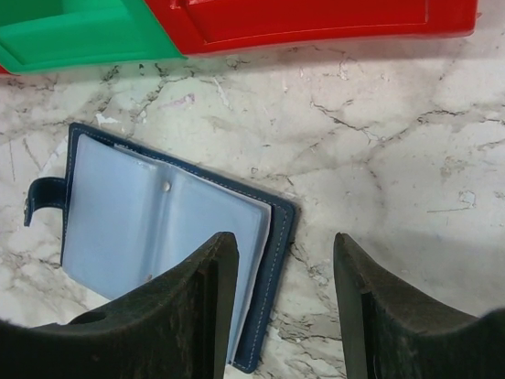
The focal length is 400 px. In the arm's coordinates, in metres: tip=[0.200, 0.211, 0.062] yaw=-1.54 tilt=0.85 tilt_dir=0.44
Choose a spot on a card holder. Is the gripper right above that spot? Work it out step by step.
Card holder: at (145, 205)
Spot straight below the gripper: (329, 219)
Error right in the image: about -0.103 m
Error up in the image: about 0.004 m
Image right, in the arm's axes = (cos(yaw), sin(yaw)) = (cos(-1.54), sin(-1.54)) = (0.031, -1.000)
Image up, in the arm's axes = (-sin(yaw), cos(yaw)) = (1.000, 0.031)
Move = error right * image right + error up * image up = -0.103 * (0.031, -1.000) + 0.004 * (1.000, 0.031) = (0.001, 0.103) m
New position = tip + move = (0.200, 0.211) + (0.001, 0.103) = (0.201, 0.314) m
Distance to move = sqrt(0.001^2 + 0.103^2) = 0.103 m
Lined up (within 0.02 m)? 0.103 >= 0.02, so no
